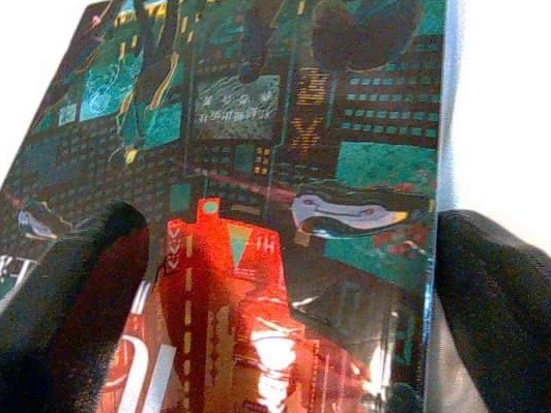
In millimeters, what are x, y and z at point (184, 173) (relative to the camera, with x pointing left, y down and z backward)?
(25, -9, -116)

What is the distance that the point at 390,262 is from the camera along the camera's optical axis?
0.087 meters

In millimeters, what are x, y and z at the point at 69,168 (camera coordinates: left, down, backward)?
(68, -13, -136)

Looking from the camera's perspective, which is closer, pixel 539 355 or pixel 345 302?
pixel 539 355

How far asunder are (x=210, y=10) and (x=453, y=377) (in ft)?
0.409

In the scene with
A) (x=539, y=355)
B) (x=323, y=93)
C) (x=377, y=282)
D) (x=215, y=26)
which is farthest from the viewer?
(x=215, y=26)

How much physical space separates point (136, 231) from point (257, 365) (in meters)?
0.039

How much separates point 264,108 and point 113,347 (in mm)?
69

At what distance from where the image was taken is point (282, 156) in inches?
4.19

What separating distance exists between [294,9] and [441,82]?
0.162ft

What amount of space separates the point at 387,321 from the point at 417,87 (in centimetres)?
5.3

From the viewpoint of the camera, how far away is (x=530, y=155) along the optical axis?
9.8 centimetres

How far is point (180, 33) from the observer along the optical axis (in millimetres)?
139

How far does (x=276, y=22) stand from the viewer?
0.402 feet

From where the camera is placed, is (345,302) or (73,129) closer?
(345,302)

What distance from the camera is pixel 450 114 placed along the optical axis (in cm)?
10.8

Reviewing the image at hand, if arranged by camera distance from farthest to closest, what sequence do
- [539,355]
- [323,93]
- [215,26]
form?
1. [215,26]
2. [323,93]
3. [539,355]

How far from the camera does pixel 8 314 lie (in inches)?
2.32

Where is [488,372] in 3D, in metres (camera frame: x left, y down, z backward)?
(-0.039, 0.030, -0.081)

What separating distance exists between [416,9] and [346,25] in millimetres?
18

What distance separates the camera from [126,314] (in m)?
0.089

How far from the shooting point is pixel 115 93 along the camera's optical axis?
14.2 centimetres

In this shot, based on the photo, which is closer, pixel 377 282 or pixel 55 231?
pixel 377 282
